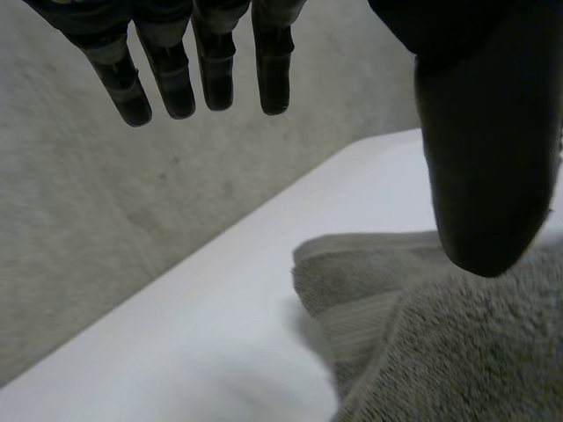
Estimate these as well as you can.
The depth of the spot at pixel x=2, y=114 is 467 millimeters.
The real-world distance between the spot at pixel x=119, y=336 and the spot at pixel x=330, y=160 is approximately 620 millimeters.
Relative to the camera, the spot at pixel x=80, y=70 sits at a depth of 529 millimeters.
